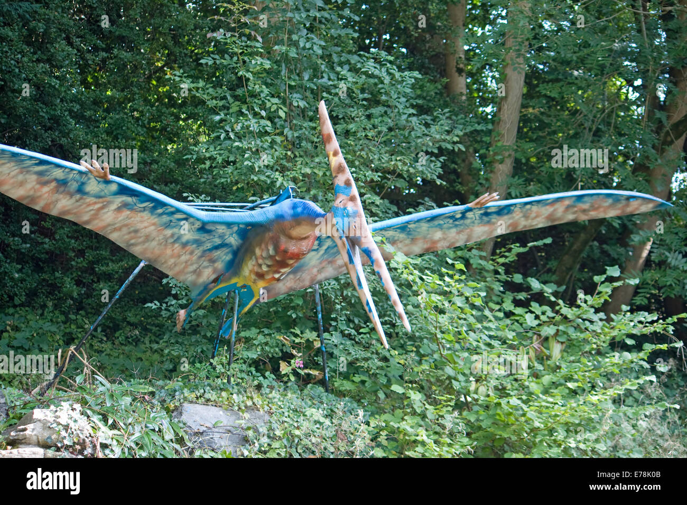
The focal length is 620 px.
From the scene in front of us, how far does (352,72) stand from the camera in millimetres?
6574

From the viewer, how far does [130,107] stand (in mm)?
7523

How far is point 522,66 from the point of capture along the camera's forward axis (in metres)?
6.58

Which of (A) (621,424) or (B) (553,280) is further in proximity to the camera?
(B) (553,280)

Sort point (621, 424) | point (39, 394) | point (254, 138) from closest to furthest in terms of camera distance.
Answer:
point (39, 394) → point (621, 424) → point (254, 138)

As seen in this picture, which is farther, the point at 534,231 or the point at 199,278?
the point at 534,231

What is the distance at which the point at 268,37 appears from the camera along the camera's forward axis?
21.7 ft

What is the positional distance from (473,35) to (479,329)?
11.9ft

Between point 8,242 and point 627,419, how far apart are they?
21.0ft

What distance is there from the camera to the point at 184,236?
358 centimetres

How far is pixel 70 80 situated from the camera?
7.16m

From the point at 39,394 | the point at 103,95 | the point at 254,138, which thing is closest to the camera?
the point at 39,394

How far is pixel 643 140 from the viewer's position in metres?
6.44

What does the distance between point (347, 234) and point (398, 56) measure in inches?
219

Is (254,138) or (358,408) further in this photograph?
(254,138)

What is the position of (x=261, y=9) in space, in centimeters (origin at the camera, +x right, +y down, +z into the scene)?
(-86, -254, 648)

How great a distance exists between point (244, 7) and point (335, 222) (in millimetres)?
3748

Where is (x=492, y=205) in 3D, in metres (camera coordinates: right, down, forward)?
(0.94, -0.30, 3.91)

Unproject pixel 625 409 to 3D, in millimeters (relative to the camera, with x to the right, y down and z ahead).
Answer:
(1920, 1071, 4211)

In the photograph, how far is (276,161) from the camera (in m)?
6.05

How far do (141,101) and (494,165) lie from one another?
14.2 feet

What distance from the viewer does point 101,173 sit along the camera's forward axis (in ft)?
9.93

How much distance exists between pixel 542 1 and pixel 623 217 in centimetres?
267
